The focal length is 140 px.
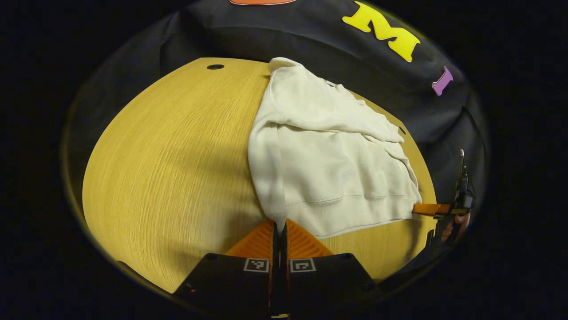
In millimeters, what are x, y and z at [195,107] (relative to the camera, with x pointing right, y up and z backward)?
(-143, 105, -185)

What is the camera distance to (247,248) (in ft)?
0.284

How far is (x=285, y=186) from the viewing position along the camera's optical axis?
0.150 meters

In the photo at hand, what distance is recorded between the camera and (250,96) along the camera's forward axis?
236 millimetres

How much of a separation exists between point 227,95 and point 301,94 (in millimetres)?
137

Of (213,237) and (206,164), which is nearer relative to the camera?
(213,237)

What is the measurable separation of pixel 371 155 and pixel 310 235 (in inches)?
7.88

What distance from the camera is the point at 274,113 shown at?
0.631 ft

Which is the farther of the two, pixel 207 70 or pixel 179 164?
pixel 207 70

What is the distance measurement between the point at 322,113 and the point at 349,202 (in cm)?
17.5

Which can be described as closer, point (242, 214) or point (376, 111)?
point (242, 214)

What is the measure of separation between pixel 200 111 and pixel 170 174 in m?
0.122

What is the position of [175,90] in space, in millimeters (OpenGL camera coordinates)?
(-229, 177, -195)

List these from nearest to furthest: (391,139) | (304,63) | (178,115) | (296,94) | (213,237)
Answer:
1. (213,237)
2. (178,115)
3. (296,94)
4. (391,139)
5. (304,63)

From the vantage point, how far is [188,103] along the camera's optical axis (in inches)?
7.28

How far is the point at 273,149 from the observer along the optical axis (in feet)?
0.536

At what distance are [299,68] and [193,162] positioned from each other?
11.05 inches

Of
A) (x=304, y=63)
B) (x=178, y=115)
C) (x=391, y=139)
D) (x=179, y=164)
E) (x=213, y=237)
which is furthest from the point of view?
(x=304, y=63)

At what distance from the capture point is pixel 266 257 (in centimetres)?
7.6

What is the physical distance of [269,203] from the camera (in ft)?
0.442

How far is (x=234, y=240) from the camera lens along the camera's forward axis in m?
0.113

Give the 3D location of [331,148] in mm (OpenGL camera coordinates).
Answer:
(69, 25, -191)

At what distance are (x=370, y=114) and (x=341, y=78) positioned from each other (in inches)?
9.61
